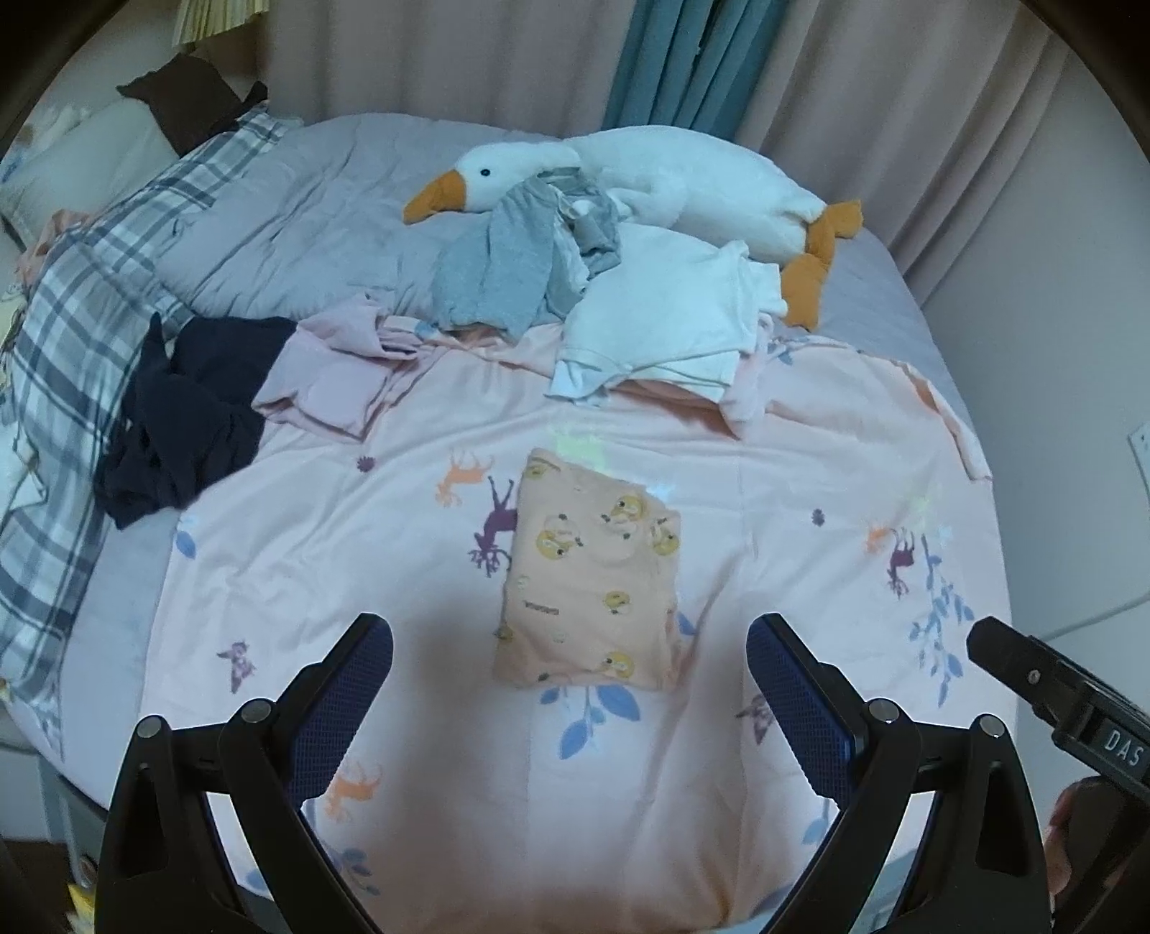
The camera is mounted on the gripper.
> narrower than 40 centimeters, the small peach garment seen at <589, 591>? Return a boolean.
true
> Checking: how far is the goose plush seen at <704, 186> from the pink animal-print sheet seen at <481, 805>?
98.9 centimeters
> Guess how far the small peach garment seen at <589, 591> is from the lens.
45.9 centimeters
